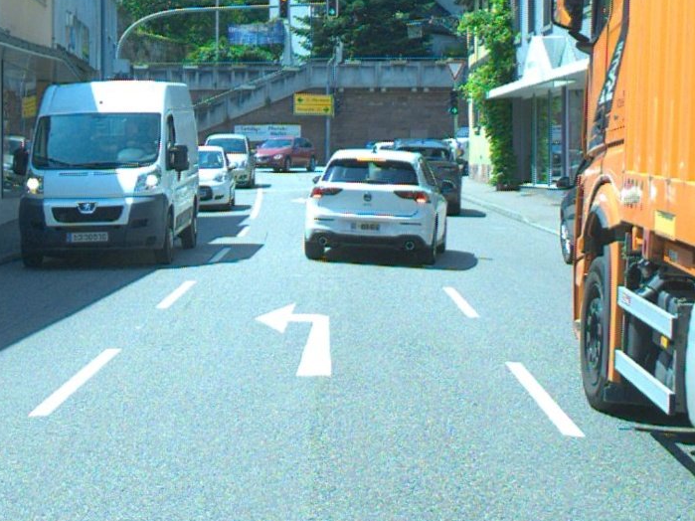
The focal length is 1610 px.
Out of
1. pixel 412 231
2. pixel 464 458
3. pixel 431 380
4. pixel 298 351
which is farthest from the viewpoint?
pixel 412 231

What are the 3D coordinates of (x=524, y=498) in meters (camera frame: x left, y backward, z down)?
(-0.76, -7.27, 0.99)

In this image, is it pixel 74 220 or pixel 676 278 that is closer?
pixel 676 278

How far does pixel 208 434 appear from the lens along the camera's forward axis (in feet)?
28.5

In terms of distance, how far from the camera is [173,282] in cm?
1829

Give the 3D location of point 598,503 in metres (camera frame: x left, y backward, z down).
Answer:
(-1.10, -7.38, 1.02)

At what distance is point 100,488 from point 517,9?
134 ft

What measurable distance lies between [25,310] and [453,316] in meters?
4.19

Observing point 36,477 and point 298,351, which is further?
point 298,351

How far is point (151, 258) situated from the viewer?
22.6 metres

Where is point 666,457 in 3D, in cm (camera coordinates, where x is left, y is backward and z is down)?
(-164, -868, 97)

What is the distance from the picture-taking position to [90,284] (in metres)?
18.2

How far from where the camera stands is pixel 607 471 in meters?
8.15

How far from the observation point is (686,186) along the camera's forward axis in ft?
25.2

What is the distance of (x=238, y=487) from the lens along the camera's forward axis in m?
7.32

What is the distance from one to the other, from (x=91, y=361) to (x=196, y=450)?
3670 millimetres

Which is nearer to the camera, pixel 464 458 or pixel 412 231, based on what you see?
pixel 464 458

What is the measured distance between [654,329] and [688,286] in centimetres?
38

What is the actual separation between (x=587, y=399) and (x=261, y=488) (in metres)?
3.63

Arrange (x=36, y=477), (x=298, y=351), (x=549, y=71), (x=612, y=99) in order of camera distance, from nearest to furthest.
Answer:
(x=36, y=477), (x=612, y=99), (x=298, y=351), (x=549, y=71)

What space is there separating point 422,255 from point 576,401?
13.0m

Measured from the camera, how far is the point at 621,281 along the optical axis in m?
9.57

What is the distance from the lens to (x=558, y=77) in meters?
37.3
